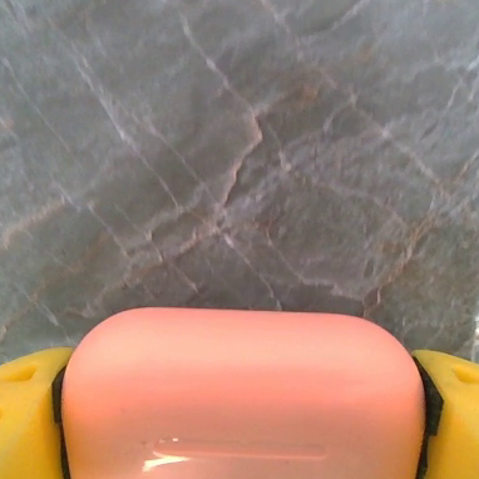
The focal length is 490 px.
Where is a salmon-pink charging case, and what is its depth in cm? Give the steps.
Location: (187, 401)
Edge pixels: (62, 402), (423, 402)
Span in pixels = 423 − 62 = 361 px
Real span ≈ 5.6 cm
Distance from the camera = focal length × real span ÷ span in pixels = 490 × 5.6 ÷ 361 = 7.6 cm
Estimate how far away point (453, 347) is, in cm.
9.8
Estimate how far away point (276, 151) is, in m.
0.09
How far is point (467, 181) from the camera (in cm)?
9.1
